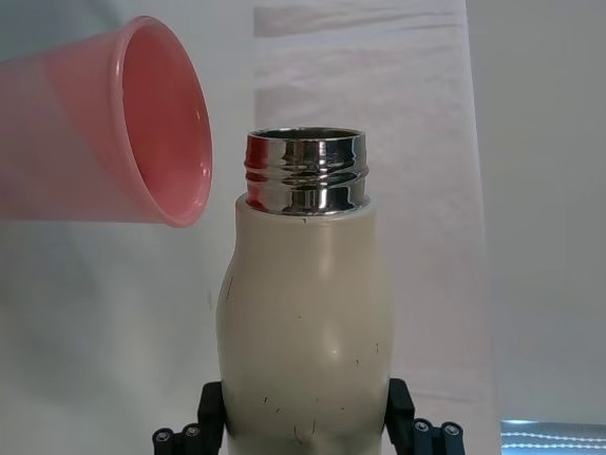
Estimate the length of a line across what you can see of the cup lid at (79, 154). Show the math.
Real span ≈ 5.6 cm
Edge pixels: (79, 42), (79, 220)
Apparent span = 220 - 42 = 178 px
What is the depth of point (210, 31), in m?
0.429
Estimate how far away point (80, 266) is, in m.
0.218
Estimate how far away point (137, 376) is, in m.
0.264
